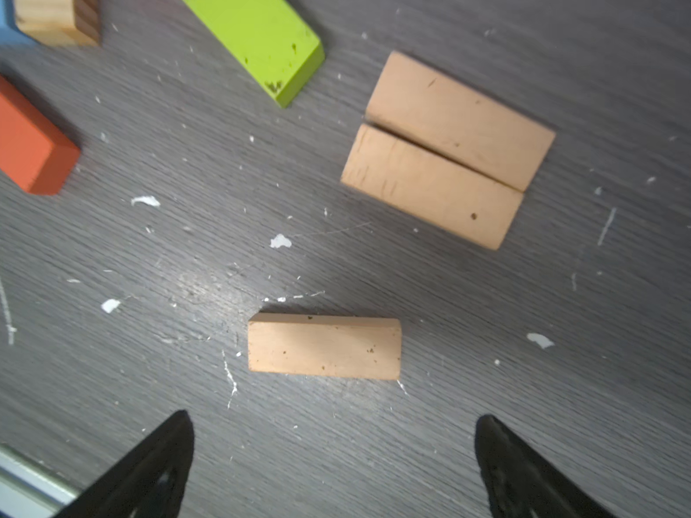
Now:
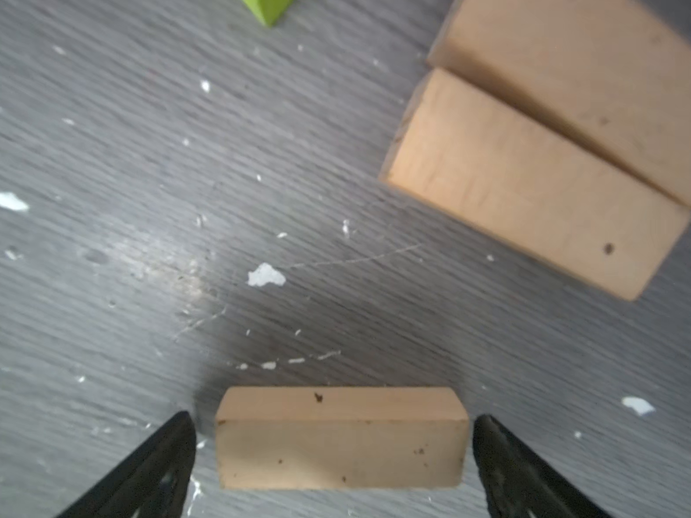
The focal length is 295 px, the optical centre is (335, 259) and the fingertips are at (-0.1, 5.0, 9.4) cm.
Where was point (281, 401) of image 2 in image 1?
[287, 318]
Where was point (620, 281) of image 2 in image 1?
[486, 236]
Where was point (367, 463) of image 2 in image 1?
[337, 357]
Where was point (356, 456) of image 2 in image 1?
[330, 352]
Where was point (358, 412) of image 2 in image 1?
[331, 323]
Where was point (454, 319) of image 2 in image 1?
[396, 271]
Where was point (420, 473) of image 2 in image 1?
[372, 367]
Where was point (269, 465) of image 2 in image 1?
[278, 355]
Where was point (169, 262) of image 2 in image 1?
[228, 234]
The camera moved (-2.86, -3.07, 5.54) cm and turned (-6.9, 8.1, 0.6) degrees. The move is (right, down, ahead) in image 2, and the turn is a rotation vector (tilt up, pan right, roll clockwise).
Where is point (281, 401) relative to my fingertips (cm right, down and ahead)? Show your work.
Same point in image 1: (287, 318)
Lens distortion: small
Corrected for the turn = (287, 318) rotated by (6.9, -8.1, -0.6) degrees = (245, 284)
Parallax in y = 284 - 401 = -117 px
Pixels from centre = 284 - 259 = 25 px
Depth = (focal length * move down - pixels from centre * move ahead) / parallax = (295 * (-3.07) - 25 * 5.54) / (-117) = (-905.65 - 138.5) / (-117) = -1044.15 / (-117) = 8.9 cm
Right of the camera ~ -1.6 cm
Down from the camera ~ 4.0 cm
Offset = (right, down, depth) - fingertips = (-1.6, 4.0, 8.9) - (-0.1, 5.0, 9.4) = (-1.5, -1.0, -0.5) cm
Between the fingers? maybe
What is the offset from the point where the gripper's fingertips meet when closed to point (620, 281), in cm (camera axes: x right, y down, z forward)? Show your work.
Same point in image 1: (486, 236)
Lens distortion: small
Corrected for the turn = (486, 236) rotated by (6.9, -8.1, -0.6) degrees = (438, 201)
Parallax in x = 438 - 620 = -182 px
Pixels from centre = 438 - 335 = 103 px
Depth = (focal length * move right - pixels from centre * move ahead) / parallax = (295 * (-2.86) - 103 * 5.54) / (-182) = (-843.7 - 570.62) / (-182) = -1414.32 / (-182) = 7.8 cm
Right of the camera = (x - centre x) * depth / focal length = (620 - 335) * 7.8 / 295 = 7.5 cm
Down from the camera = (y - centre y) * depth / focal length = (281 - 259) * 7.8 / 295 = 0.6 cm
Offset = (right, down, depth) - fingertips = (7.5, 0.6, 7.8) - (-0.1, 5.0, 9.4) = (7.6, -4.4, -1.6) cm
Between the fingers? no
